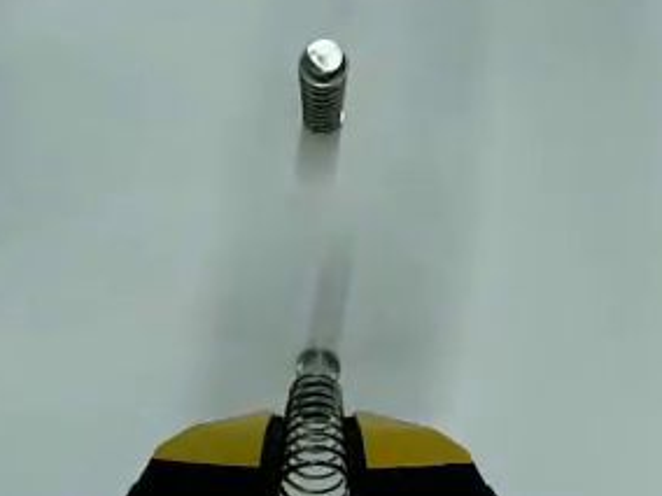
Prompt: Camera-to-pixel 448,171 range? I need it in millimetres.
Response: 196

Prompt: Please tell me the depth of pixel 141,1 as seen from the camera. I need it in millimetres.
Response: 200

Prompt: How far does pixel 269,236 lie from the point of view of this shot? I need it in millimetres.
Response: 193

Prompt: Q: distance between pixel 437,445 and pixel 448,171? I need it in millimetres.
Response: 128

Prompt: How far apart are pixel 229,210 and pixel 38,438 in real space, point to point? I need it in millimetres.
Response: 139

